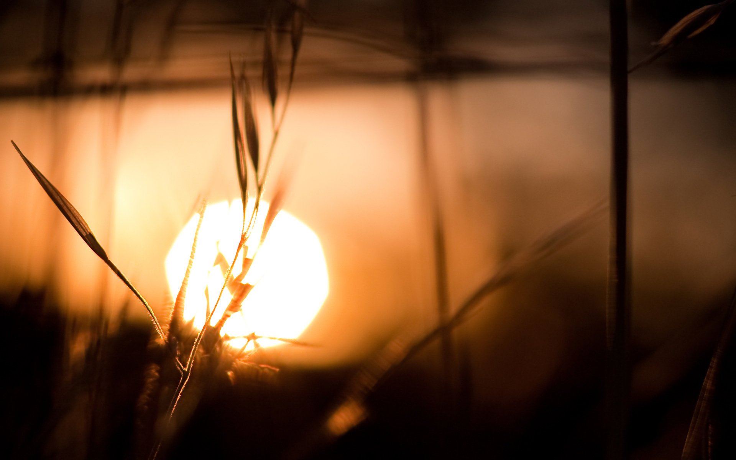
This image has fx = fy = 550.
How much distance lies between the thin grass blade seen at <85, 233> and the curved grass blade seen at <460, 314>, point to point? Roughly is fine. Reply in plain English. Straight line: 7 centimeters.
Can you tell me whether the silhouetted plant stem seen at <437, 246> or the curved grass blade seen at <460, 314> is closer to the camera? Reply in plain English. The closer one is the curved grass blade.
